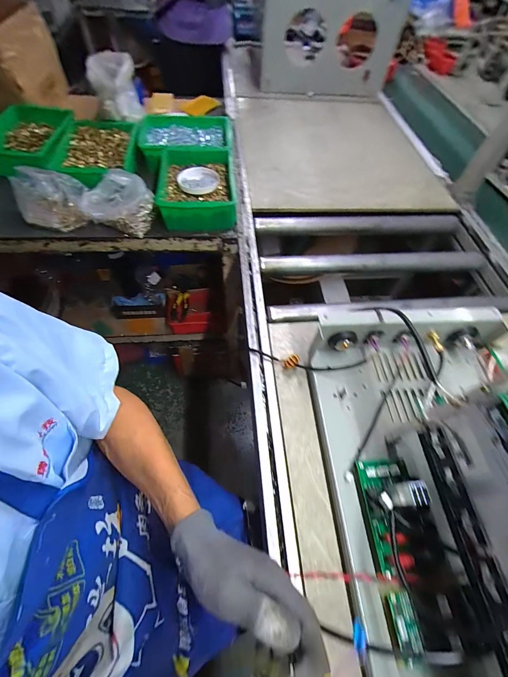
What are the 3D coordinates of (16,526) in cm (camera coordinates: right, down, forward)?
(-18.9, 15.0, 23.1)

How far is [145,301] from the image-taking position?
1011 millimetres

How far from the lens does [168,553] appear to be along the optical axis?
1.424 ft

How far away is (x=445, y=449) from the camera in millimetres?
338

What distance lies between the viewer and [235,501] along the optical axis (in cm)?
49.5

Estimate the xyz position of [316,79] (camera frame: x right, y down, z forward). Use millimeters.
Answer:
(233, -966, 1079)

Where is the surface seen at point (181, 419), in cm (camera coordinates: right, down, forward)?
(-29.3, 32.9, 116.7)

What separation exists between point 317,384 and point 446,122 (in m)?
1.596

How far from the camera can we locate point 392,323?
471 mm

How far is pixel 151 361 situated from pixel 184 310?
43.9cm

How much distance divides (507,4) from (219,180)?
6.672ft

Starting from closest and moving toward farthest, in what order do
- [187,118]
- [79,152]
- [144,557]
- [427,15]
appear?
1. [144,557]
2. [79,152]
3. [187,118]
4. [427,15]

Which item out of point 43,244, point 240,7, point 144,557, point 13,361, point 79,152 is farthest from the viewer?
point 240,7

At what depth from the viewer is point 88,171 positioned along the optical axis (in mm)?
654

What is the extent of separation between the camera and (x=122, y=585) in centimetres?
37.5

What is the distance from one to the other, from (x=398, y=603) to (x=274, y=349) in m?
0.383

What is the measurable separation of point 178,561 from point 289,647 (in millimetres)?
269

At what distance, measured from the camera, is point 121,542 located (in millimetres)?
389

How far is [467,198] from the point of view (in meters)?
0.804

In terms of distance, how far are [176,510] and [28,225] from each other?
26.72 inches

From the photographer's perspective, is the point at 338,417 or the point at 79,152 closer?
the point at 338,417

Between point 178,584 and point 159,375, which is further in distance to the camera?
point 159,375

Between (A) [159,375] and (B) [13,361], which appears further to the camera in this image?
(A) [159,375]
